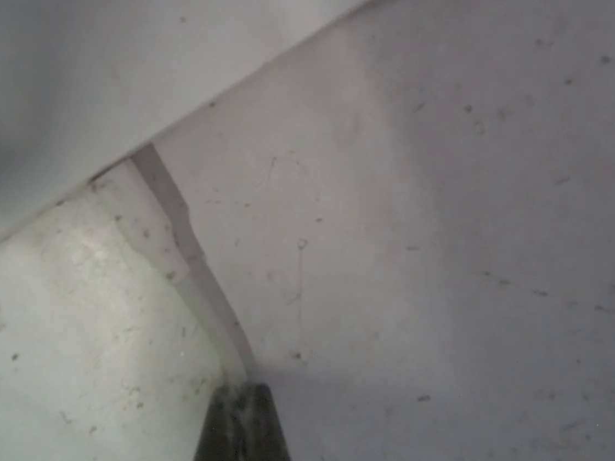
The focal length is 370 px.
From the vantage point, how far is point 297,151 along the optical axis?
8.8 cm

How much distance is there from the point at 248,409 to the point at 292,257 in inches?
1.34

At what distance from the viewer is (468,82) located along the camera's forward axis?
0.09 metres

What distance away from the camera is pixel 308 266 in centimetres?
9.6

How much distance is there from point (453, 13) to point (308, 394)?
94mm

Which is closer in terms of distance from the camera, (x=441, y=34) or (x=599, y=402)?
(x=441, y=34)

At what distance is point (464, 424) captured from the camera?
0.11 m

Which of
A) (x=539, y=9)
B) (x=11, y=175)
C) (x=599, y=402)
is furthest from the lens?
(x=599, y=402)

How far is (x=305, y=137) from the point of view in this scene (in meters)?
0.09

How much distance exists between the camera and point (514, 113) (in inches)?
3.77

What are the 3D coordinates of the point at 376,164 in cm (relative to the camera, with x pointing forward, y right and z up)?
(9.2, 1.5, 1.5)

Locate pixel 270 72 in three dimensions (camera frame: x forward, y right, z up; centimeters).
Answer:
(8.2, -0.9, 3.4)

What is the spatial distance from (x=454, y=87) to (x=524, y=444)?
90mm

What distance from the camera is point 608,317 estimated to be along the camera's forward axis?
0.11m

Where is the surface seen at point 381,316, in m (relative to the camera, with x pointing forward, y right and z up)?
(0.102, 0.017, -0.020)

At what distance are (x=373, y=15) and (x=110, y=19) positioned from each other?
57mm

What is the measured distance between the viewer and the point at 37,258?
0.08 meters

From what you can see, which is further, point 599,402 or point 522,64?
point 599,402

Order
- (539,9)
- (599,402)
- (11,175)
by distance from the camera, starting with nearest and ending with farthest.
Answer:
(11,175) < (539,9) < (599,402)

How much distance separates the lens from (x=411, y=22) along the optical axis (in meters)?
0.09

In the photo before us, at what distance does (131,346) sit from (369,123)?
80mm

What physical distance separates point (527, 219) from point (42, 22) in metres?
0.12

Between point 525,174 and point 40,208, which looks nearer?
point 40,208
